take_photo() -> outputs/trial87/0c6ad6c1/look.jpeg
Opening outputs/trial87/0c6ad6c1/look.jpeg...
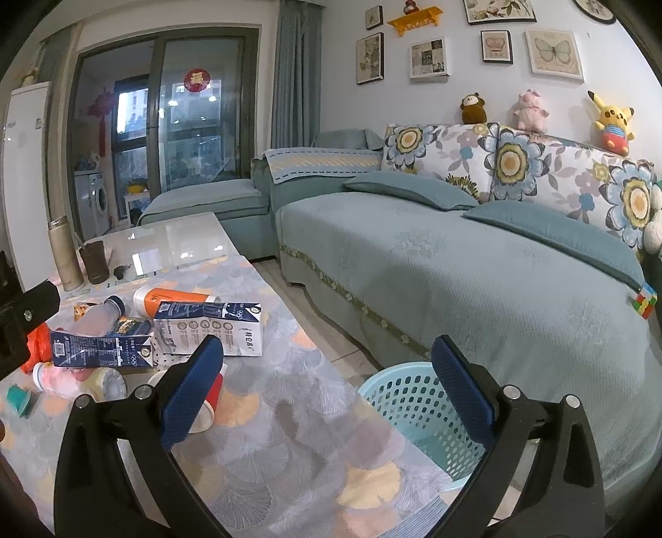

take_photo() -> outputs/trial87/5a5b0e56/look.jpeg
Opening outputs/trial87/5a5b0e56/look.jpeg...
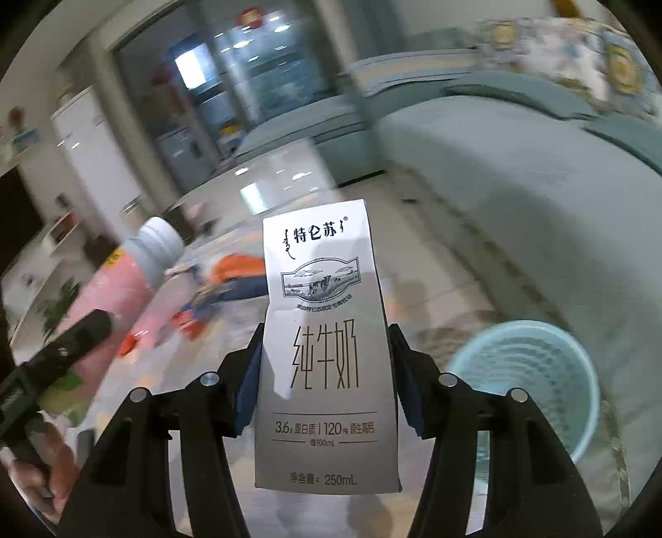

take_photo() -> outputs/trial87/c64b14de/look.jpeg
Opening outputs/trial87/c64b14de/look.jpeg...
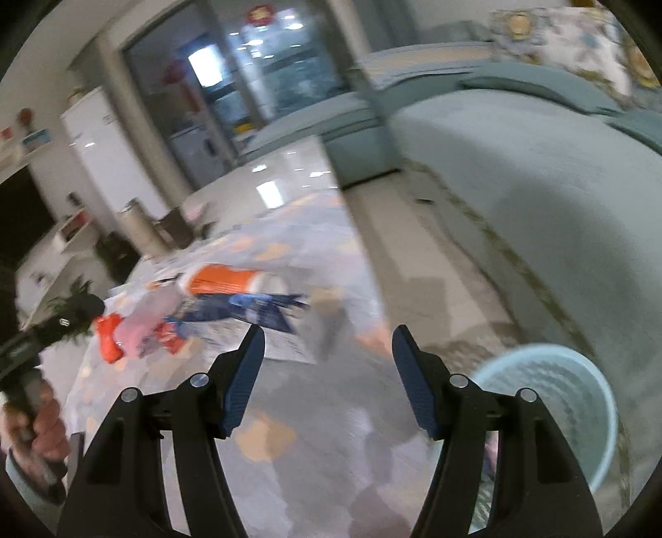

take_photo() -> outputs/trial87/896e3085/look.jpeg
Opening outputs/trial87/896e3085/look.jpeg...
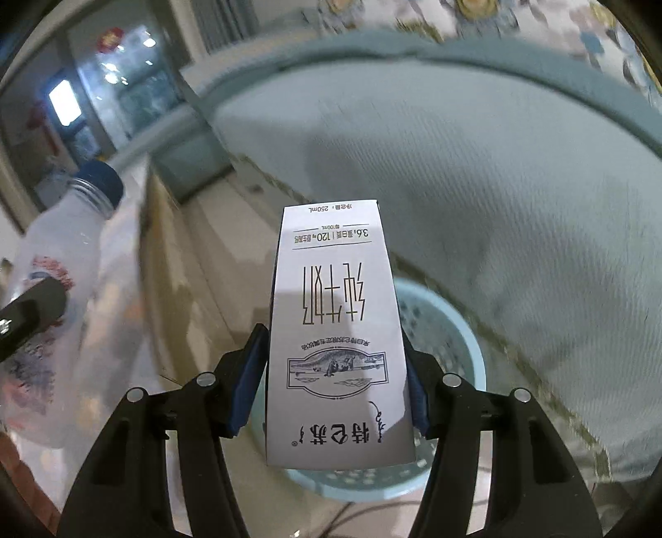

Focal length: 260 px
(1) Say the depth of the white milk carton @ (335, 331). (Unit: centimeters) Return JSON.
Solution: {"answer_cm": 9.8}
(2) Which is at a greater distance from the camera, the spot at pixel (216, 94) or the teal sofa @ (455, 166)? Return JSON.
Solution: {"answer": "spot at pixel (216, 94)"}
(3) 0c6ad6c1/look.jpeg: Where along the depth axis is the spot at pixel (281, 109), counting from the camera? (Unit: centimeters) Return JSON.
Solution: {"answer_cm": 202.5}
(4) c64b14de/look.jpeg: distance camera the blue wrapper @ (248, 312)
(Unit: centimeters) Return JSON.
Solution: {"answer_cm": 19.8}
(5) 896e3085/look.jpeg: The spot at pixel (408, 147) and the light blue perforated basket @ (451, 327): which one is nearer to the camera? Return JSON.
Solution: {"answer": "spot at pixel (408, 147)"}
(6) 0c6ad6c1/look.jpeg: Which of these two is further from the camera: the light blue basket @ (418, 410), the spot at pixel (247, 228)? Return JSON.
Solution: {"answer": "spot at pixel (247, 228)"}
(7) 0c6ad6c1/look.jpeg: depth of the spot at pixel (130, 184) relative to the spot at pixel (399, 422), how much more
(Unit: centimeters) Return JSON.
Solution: {"answer_cm": 204.9}
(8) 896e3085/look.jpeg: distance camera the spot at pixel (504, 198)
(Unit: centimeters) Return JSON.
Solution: {"answer_cm": 17.8}
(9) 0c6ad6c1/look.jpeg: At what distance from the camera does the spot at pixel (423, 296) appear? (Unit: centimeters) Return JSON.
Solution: {"answer_cm": 52.4}
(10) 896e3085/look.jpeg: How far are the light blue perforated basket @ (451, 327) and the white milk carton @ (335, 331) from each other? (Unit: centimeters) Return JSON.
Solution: {"answer_cm": 24.3}
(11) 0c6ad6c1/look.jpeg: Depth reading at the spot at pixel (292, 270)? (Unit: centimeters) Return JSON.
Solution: {"answer_cm": 116.6}
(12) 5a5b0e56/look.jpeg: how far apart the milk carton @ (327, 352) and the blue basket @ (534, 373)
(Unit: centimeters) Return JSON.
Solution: {"answer_cm": 47.4}
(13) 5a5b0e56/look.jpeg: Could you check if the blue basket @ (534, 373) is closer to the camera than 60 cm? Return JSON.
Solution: {"answer": true}
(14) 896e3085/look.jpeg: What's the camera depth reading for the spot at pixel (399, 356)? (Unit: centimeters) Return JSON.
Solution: {"answer_cm": 9.1}
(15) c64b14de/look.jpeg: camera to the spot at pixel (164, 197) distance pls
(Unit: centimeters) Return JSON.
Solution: {"answer_cm": 191.0}
